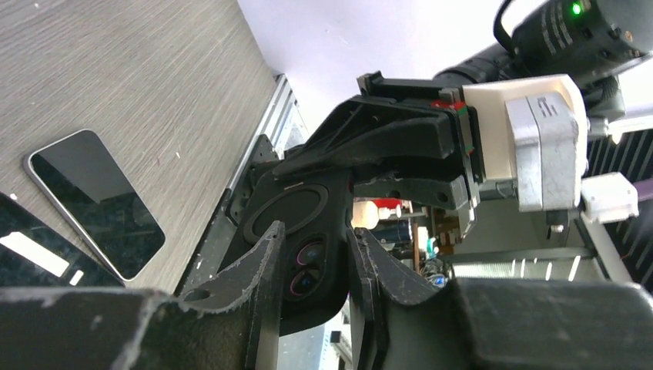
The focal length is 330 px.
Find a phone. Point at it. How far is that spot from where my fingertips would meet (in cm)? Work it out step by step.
Where the fingertips would meet: pixel (319, 227), depth ≈ 14.9 cm
Phone: pixel (73, 169), depth ≈ 30.0 cm
Forward = object depth − fingertip depth = 30.0 − 14.9 = 15.1 cm
Right of the fingertips ≈ -22.7 cm
Down from the fingertips ≈ -3.3 cm
Straight-line distance = √(forward² + right² + down²) = √(15.1² + (-22.7)² + (-3.3)²) = 27.5 cm
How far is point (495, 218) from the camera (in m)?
4.585
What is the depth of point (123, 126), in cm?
36.3
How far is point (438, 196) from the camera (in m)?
0.201
